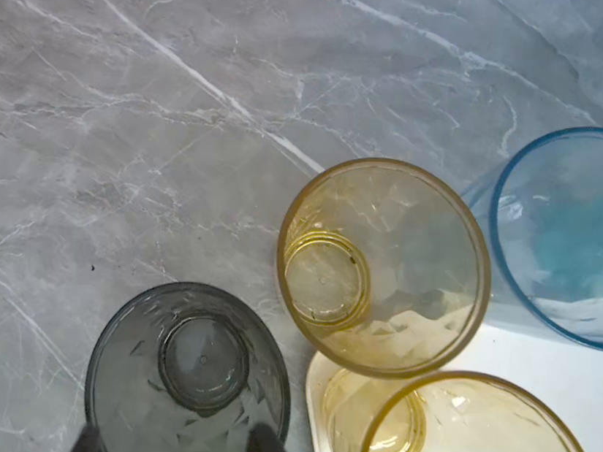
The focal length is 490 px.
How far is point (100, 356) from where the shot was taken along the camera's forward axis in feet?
0.646

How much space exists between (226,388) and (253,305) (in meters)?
0.136

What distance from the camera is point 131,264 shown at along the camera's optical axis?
1.102ft

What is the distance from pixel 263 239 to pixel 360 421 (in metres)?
0.152

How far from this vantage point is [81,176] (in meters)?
0.338

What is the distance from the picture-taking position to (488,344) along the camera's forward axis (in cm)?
36.0

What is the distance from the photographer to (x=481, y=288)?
0.223 m

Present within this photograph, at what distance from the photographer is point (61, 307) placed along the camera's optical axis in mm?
325

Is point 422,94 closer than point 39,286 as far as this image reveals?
No

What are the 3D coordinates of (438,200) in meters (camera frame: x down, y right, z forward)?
(-0.011, 0.054, 0.229)

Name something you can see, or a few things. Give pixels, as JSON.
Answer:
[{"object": "grey glass", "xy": [188, 396]}]

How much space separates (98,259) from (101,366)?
153 millimetres

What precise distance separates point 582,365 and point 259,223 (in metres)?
0.213

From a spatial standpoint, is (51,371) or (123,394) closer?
(123,394)

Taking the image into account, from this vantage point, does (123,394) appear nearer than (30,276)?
Yes

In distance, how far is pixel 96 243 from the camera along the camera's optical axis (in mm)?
334

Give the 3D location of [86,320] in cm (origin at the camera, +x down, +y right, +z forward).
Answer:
(6.3, -15.1, 32.6)

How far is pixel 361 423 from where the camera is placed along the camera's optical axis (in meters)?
0.221
